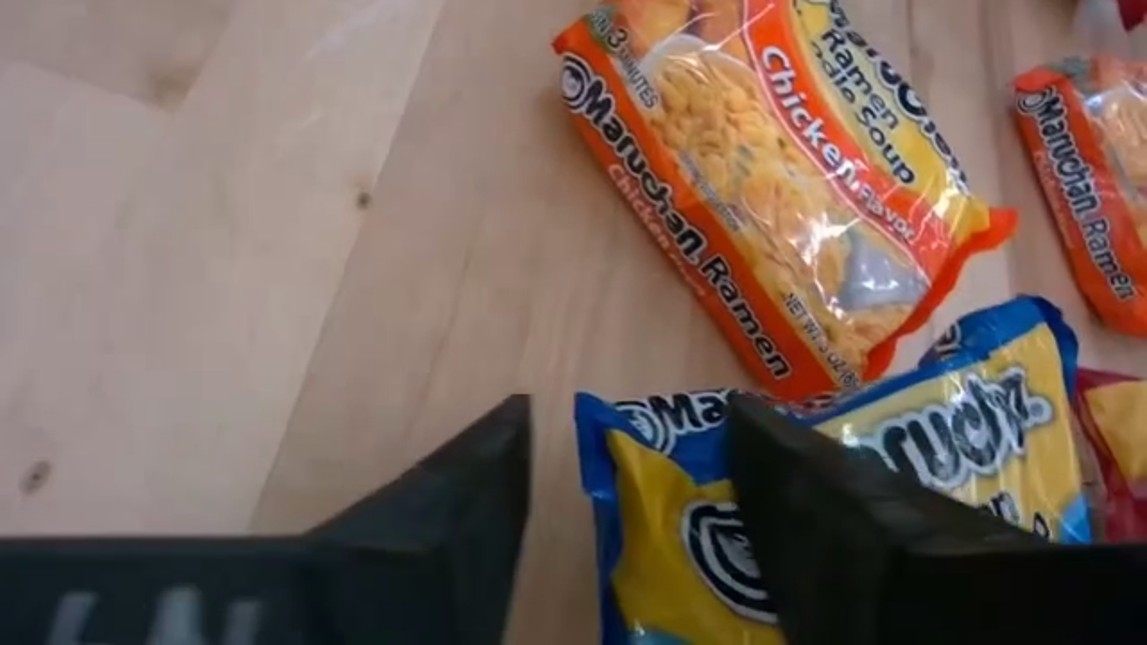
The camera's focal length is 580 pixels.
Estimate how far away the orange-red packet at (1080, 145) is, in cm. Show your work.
Actual size ≈ 10.0 cm
Opposite edges: (1080, 60), (1080, 287)
Apparent size = 287 - 60 = 227 px
Depth = focal length * actual size / apparent size = 580 * 10.0 / 227 = 25.6 cm
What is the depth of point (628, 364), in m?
0.15
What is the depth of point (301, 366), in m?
0.12
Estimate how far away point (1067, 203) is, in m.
0.24
